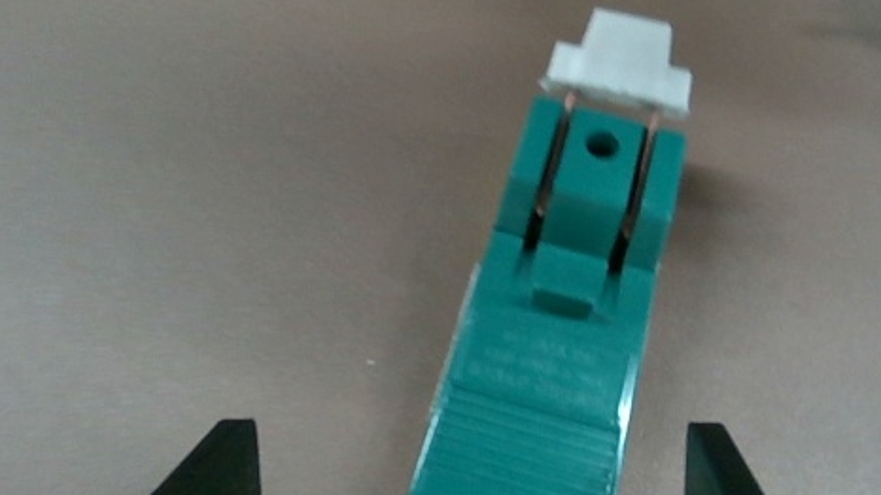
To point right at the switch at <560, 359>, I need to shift 20 millimetres right and 21 millimetres up.
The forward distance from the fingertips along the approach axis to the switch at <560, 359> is 9 millimetres.
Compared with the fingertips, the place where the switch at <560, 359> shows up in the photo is higher.
